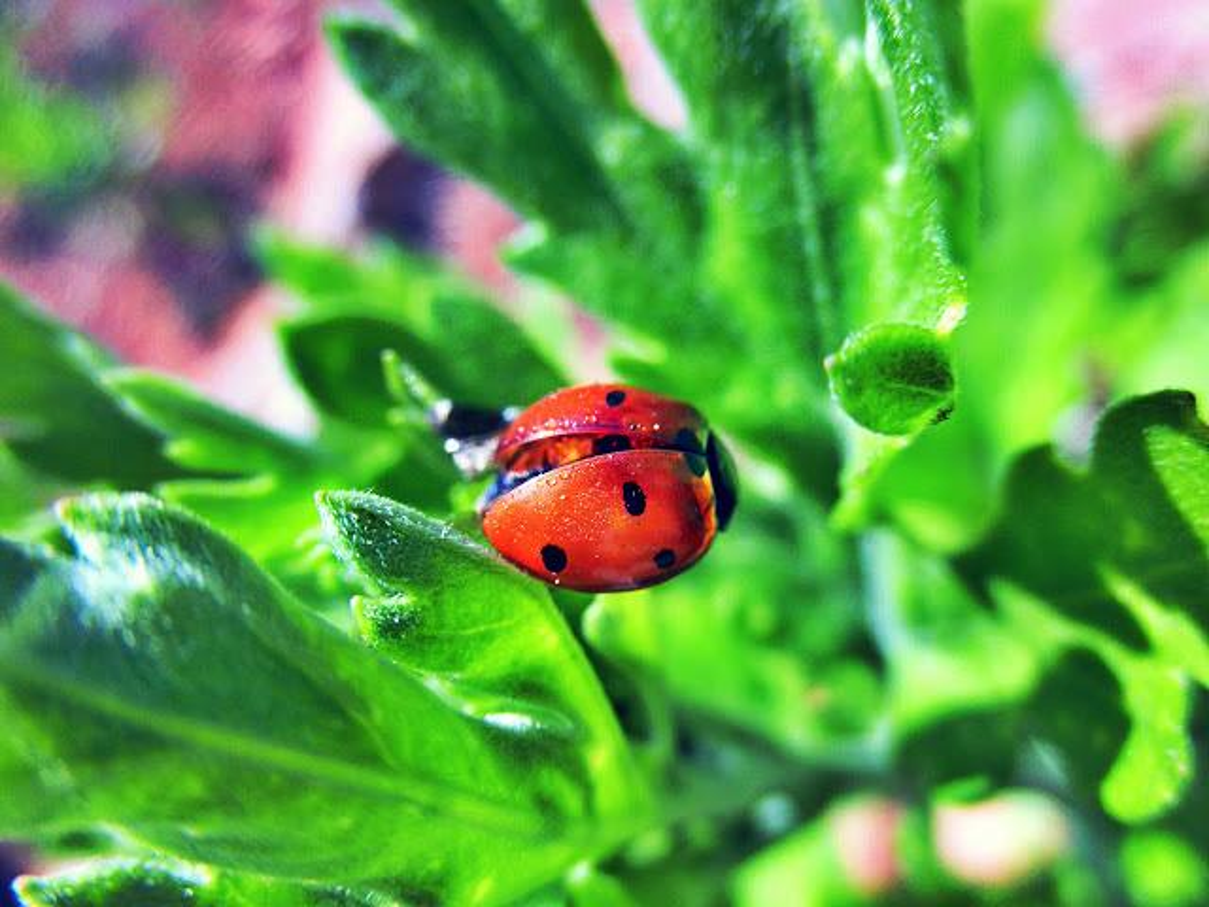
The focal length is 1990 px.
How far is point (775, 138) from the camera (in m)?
0.05
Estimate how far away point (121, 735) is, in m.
0.04
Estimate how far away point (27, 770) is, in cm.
4.0
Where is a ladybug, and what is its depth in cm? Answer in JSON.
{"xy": [601, 486], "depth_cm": 4.7}
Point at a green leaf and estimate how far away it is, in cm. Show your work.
Pixel: (478, 635)
Endpoints: (323, 496), (637, 787)
Size in pixels = sqrt((637 - 323)**2 + (787 - 496)**2) = 428 px
Actual size ~ 1.0 cm
Distance from the camera = focal length * actual size / size in pixels = 1990 * 1.0 / 428 = 4.6 cm
